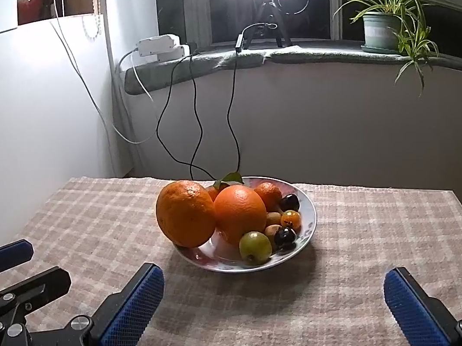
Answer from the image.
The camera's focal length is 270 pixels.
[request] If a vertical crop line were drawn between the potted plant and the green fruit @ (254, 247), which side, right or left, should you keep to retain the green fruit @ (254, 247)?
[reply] Left
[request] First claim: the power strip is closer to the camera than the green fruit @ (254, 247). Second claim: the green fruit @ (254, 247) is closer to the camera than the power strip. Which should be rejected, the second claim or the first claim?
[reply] The first claim
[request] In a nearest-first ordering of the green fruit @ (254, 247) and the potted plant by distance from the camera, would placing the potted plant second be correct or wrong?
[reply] Correct
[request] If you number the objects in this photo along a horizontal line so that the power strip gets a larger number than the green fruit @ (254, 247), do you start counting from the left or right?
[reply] Right
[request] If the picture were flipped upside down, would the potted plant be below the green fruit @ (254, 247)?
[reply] Yes
